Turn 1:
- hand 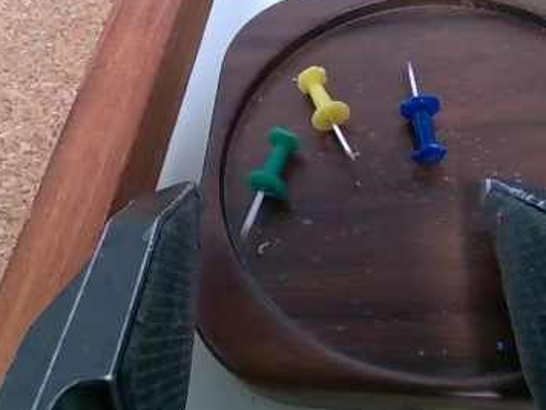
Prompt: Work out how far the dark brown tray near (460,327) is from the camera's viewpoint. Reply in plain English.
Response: The camera depth at the dark brown tray near (460,327) is 103 millimetres.

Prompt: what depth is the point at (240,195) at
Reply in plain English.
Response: The point at (240,195) appears at a camera distance of 123 millimetres.

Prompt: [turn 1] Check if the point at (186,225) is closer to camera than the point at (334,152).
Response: Yep.

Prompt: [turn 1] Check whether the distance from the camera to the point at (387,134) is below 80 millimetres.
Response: Nope.

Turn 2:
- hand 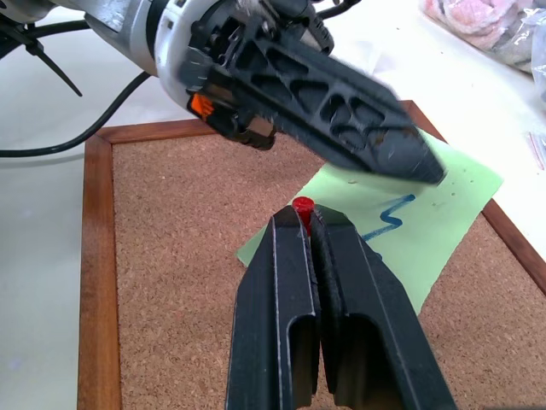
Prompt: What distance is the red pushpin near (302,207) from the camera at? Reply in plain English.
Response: The red pushpin near (302,207) is at a depth of 95 millimetres.

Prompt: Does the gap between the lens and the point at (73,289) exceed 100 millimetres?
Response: Yep.

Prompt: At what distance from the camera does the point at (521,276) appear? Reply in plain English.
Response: Measured from the camera, the point at (521,276) is 228 millimetres away.

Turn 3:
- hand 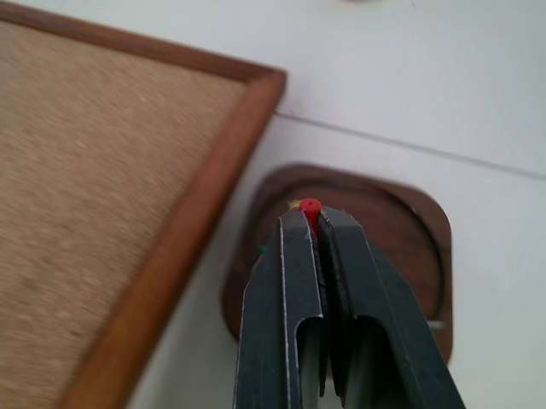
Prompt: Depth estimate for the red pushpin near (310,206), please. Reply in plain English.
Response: The red pushpin near (310,206) lies at roughly 92 millimetres from the camera.

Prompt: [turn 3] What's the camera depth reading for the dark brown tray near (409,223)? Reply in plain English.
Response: The z-distance from the camera to the dark brown tray near (409,223) is 158 millimetres.

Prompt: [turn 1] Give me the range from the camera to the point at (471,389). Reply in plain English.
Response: The z-distance from the camera to the point at (471,389) is 98 millimetres.

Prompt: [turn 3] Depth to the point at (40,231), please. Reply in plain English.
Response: Measured from the camera, the point at (40,231) is 144 millimetres away.

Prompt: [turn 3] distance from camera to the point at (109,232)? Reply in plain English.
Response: Measured from the camera, the point at (109,232) is 146 millimetres away.

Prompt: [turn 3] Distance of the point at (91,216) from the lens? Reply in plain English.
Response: The camera depth at the point at (91,216) is 150 millimetres.

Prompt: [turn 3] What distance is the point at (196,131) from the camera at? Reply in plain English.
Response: Measured from the camera, the point at (196,131) is 184 millimetres away.

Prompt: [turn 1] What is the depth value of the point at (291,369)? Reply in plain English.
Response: From where the picture was taken, the point at (291,369) is about 104 millimetres away.

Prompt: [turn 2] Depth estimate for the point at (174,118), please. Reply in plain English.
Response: From the lens, the point at (174,118) is about 285 millimetres away.

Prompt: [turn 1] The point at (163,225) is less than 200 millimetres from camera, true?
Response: Yep.

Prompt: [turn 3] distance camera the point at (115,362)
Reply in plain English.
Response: The point at (115,362) sits 116 millimetres from the camera.

